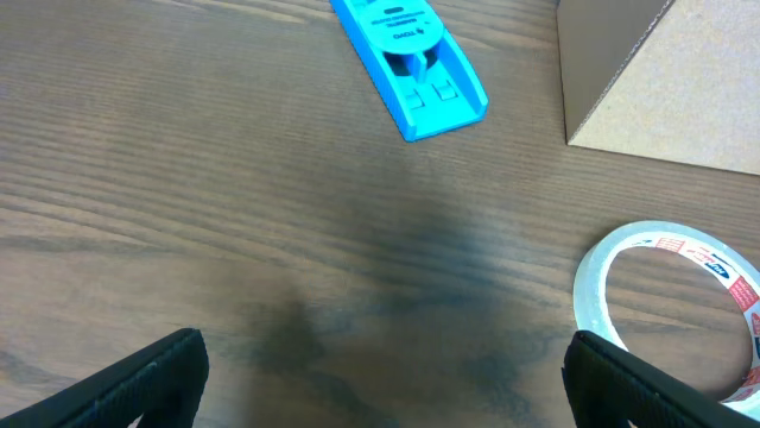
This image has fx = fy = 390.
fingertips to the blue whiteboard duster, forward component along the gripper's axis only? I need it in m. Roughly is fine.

About 0.18 m

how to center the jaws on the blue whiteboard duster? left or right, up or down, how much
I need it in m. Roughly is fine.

Right 0.03 m, up 0.04 m

